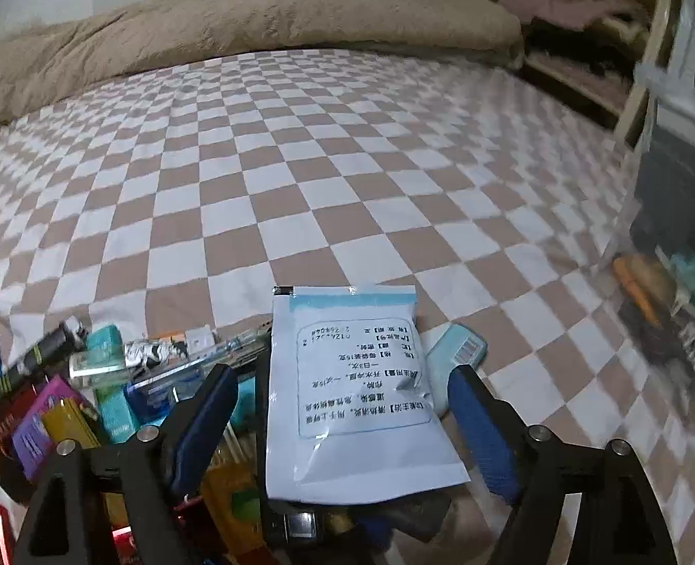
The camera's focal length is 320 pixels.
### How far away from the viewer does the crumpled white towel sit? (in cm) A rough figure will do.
I'd need a view that shows the crumpled white towel, and this one doesn't.

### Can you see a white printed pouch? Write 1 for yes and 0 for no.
1

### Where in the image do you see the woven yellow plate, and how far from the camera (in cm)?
This image doesn't seem to have a woven yellow plate in it.

